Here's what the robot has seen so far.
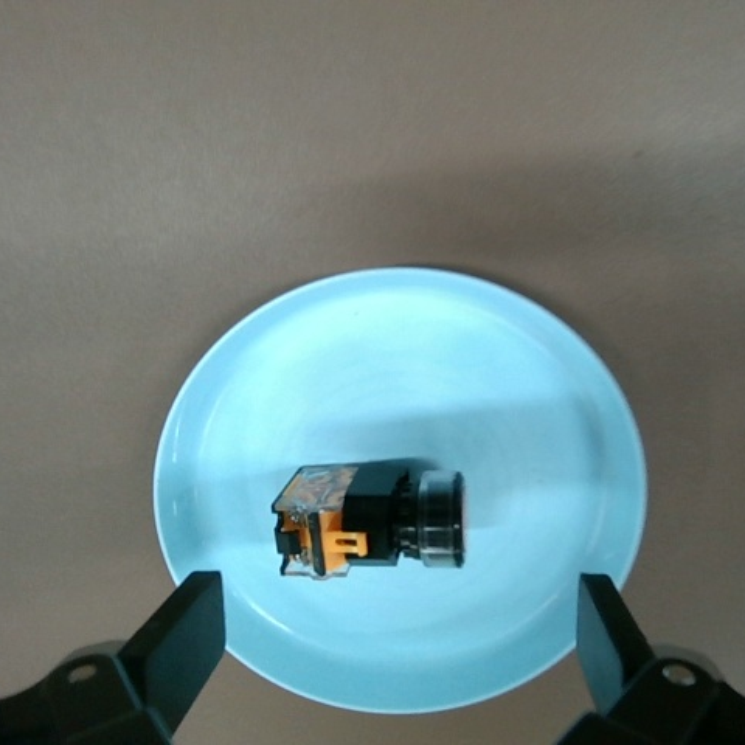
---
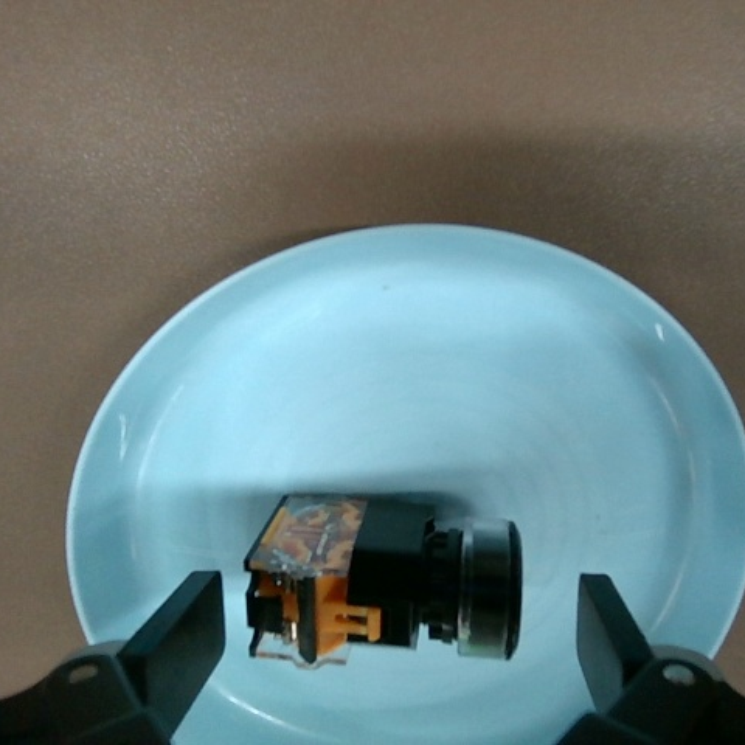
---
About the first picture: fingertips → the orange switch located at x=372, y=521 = 47 millimetres
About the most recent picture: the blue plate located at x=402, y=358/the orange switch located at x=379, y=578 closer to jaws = The orange switch
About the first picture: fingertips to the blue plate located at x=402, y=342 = 98 millimetres
